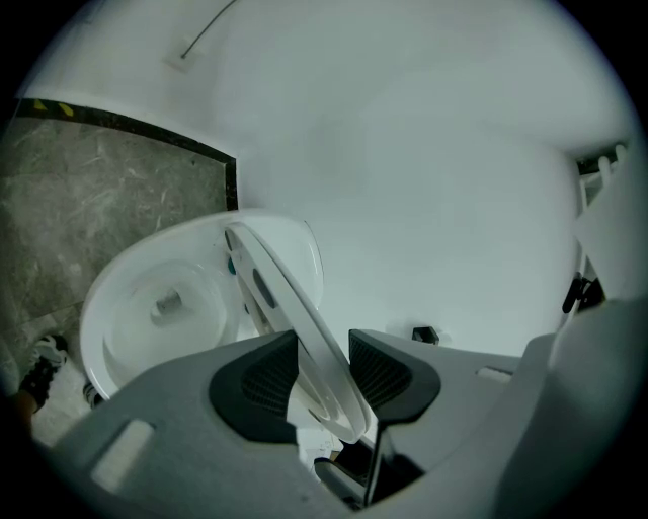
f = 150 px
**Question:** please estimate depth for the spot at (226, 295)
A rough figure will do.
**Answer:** roughly 35cm

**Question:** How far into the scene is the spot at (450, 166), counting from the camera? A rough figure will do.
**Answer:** roughly 52cm

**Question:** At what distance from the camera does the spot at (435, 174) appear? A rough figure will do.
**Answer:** roughly 55cm

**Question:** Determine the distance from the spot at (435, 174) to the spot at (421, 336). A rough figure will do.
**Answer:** roughly 80cm

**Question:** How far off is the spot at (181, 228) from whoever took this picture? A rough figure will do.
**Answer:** roughly 26cm

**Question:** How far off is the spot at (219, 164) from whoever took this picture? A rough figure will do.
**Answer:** roughly 77cm

